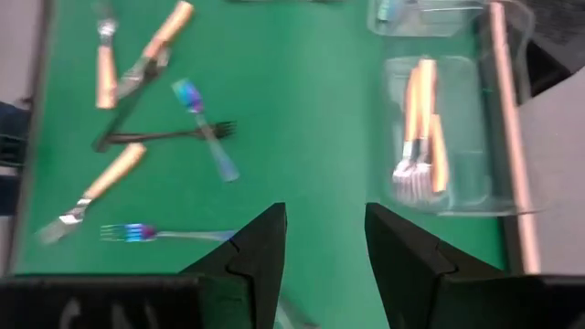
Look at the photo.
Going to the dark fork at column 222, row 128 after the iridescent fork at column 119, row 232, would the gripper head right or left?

right

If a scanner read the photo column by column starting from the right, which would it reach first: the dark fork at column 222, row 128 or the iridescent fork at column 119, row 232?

the dark fork

